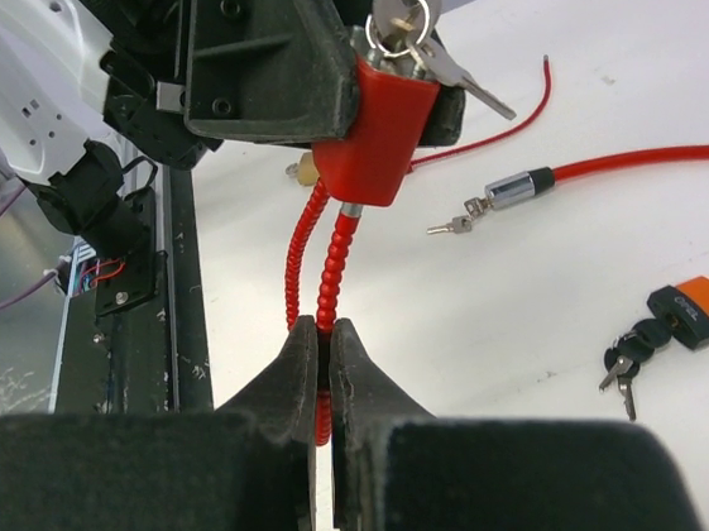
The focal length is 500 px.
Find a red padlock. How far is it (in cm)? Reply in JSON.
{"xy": [363, 167], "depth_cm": 10.4}
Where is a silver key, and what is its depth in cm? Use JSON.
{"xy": [623, 363], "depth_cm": 34.2}
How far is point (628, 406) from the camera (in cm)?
33.3
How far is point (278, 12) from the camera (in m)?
0.117
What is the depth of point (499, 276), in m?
0.428
